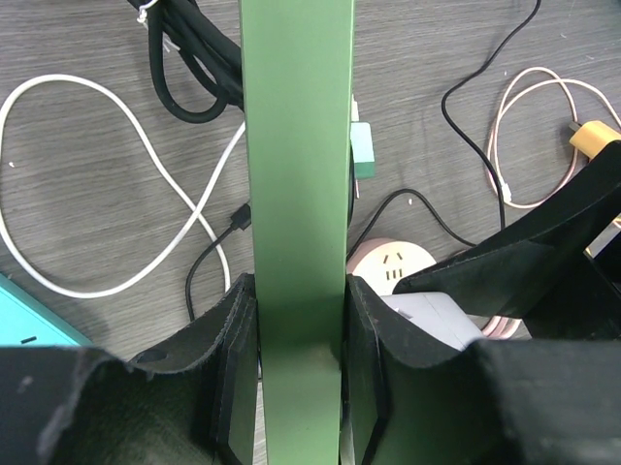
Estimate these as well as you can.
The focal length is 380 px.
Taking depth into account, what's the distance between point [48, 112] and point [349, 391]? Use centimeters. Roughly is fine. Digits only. 26
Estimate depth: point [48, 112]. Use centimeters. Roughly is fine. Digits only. 25
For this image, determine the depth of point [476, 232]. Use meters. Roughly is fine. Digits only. 0.39
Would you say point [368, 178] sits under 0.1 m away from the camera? no
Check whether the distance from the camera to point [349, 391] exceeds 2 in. yes
